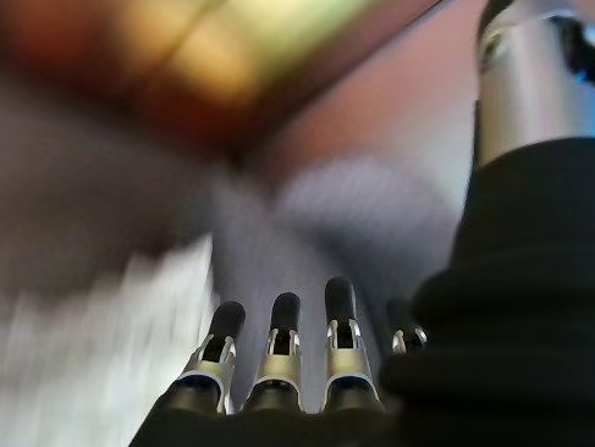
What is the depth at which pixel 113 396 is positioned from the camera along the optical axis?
53.3 centimetres

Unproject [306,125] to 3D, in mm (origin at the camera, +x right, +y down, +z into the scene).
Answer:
(36, -412, 1552)

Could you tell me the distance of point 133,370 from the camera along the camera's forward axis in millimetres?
543

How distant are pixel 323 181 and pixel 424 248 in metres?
0.411

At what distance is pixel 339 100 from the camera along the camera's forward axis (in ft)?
4.872

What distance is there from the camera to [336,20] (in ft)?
3.841

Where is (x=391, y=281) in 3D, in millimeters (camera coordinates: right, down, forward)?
(285, 176, 1131)

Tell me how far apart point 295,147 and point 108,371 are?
1.188 meters

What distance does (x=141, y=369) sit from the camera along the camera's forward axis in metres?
0.542

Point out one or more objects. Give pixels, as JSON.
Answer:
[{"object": "cushion", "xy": [94, 380]}]

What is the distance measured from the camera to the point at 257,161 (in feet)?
5.448

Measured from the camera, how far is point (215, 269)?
69.9cm

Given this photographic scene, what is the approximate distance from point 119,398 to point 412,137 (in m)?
1.194

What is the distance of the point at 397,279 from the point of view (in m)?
1.125
